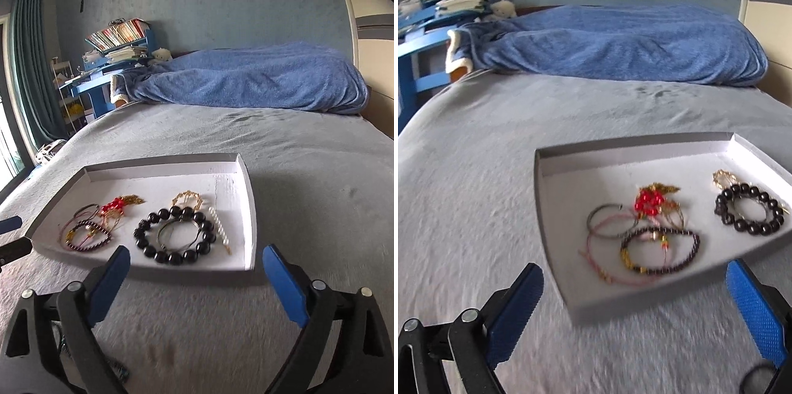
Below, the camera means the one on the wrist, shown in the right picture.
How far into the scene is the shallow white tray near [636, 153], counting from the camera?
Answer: 0.294 m
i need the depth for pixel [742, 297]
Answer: 0.082 m
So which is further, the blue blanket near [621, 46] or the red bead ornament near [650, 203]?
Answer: the blue blanket
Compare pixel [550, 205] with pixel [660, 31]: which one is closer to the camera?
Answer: pixel [550, 205]
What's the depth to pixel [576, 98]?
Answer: 0.536 m
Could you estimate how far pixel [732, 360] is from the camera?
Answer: 0.113 m
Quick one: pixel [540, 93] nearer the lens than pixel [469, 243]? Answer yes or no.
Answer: no
